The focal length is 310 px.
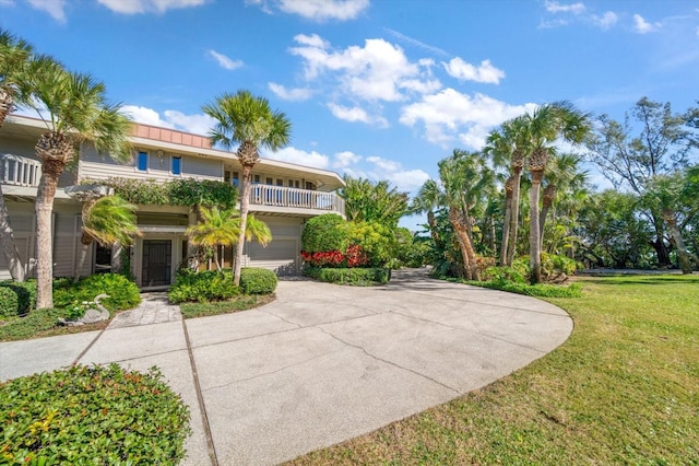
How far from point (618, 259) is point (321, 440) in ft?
124

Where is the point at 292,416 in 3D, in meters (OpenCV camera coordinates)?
(-0.68, 2.18, 3.68)

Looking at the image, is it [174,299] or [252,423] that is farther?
[174,299]

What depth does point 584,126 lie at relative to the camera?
13094 mm

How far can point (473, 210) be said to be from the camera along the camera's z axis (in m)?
19.9

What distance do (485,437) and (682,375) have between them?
3.87 m

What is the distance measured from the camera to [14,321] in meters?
7.55

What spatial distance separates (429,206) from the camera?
16.9 m

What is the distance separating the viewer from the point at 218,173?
50.1 ft

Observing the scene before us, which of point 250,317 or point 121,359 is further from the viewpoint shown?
point 250,317

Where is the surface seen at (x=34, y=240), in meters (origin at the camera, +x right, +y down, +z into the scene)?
(-11.84, 0.27, 11.62)

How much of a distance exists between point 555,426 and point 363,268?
12709 mm

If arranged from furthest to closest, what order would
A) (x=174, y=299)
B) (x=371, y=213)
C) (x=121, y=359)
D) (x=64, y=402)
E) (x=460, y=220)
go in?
(x=371, y=213), (x=460, y=220), (x=174, y=299), (x=121, y=359), (x=64, y=402)

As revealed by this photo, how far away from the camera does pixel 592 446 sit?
313 cm

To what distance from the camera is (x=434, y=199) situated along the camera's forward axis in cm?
1642

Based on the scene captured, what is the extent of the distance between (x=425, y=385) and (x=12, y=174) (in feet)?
46.0

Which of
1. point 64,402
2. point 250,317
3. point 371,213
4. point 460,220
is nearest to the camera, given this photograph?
point 64,402

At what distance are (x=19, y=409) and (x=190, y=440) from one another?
164 centimetres

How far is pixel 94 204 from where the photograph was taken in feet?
31.1

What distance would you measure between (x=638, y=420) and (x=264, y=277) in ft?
33.6

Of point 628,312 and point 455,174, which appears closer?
point 628,312

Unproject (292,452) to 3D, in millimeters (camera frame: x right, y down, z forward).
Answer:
(-572, 2183, 3082)

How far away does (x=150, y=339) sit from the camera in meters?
6.56
